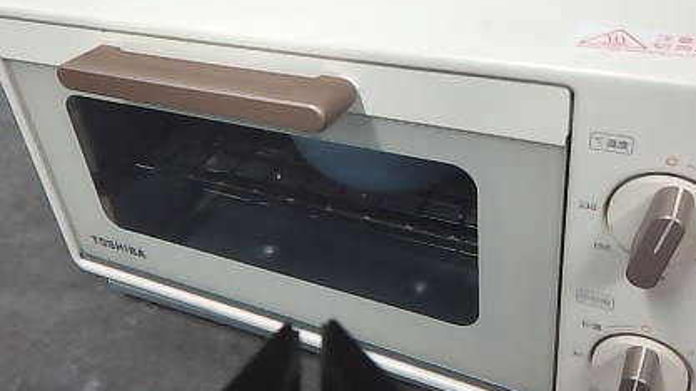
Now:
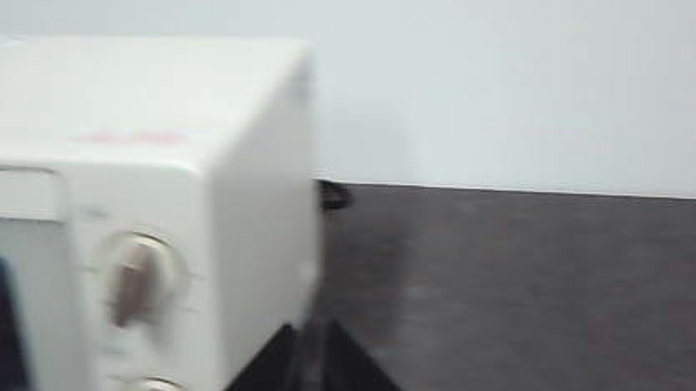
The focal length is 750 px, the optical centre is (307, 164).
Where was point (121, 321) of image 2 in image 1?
[638, 277]
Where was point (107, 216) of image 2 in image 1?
[632, 148]
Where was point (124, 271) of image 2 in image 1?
[658, 222]
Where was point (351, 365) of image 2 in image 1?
on the gripper
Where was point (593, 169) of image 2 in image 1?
out of view
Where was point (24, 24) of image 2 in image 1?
out of view
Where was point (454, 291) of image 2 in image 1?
out of view
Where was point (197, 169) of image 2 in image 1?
out of view
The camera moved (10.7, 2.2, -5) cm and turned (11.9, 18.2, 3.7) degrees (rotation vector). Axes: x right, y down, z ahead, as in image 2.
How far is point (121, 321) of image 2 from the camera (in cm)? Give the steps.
In image 1: (638, 277)
Lens distortion: small
Without the rotation = (638, 277) rotated by (-11.9, -18.2, -3.7) degrees = (400, 414)
Disparity in x = 400 - 121 = 279 px
Pixels from centre = 400 - 307 = 93 px
Depth = (focal length * move right - pixels from centre * move ahead) / disparity = (750 * 10.7 - 93 * (-5)) / 279 = (8025 - (-465)) / 279 = 8490 / 279 = 30.4 cm
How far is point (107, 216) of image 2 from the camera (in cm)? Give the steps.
In image 1: (632, 148)
Lens distortion: small
Without the rotation = (632, 148) rotated by (-11.9, -18.2, -3.7) degrees = (381, 289)
Disparity in x = 381 - 107 = 274 px
Pixels from centre = 381 - 307 = 74 px
Depth = (focal length * move right - pixels from centre * move ahead) / disparity = (750 * 10.7 - 74 * (-5)) / 274 = (8025 - (-370)) / 274 = 8395 / 274 = 30.6 cm
